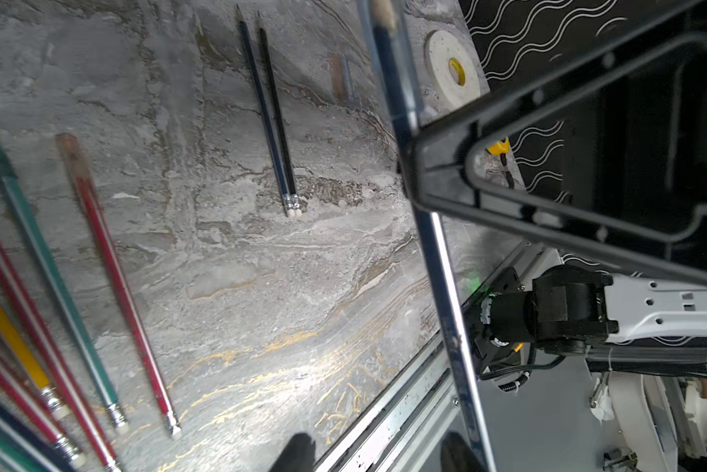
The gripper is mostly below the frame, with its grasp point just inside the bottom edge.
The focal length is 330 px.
The gripper's vertical error to the thin dark stick at x=290, y=198, expressed in its own frame, is 6 millimeters up.
Depth-wise, along the approach, the thin dark stick at x=290, y=198 lies in front of the fingers by 229 millimeters.
Measured against the claw, the thin dark stick at x=290, y=198 lies left.
